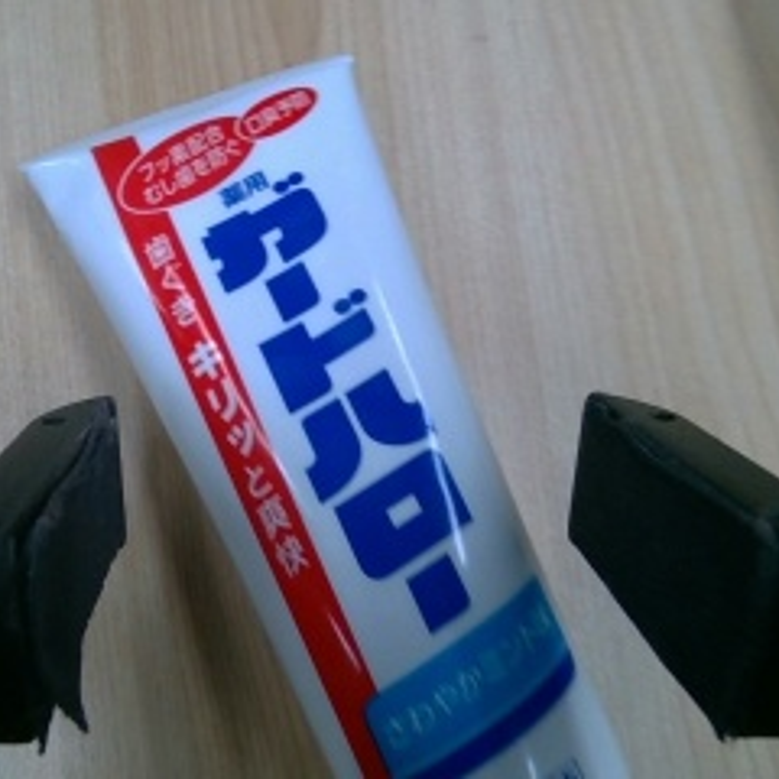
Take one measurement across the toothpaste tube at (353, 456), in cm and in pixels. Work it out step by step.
Real size ≈ 4.2 cm
Edge pixels: (212, 512), (472, 410)
Size in the image = √((472 − 212)² + (512 − 410)²) = 279 px
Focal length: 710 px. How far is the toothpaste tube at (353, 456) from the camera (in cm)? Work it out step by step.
Distance = focal length × real size ÷ size in the image = 710 × 4.2 ÷ 279 = 10.7 cm
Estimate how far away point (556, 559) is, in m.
0.134
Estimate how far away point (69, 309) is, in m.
0.128
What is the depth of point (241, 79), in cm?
13.8
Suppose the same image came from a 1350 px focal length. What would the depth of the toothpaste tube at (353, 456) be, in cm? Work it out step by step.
Distance = focal length × real size ÷ size in the image = 1350 × 4.2 ÷ 279 = 20.3 cm
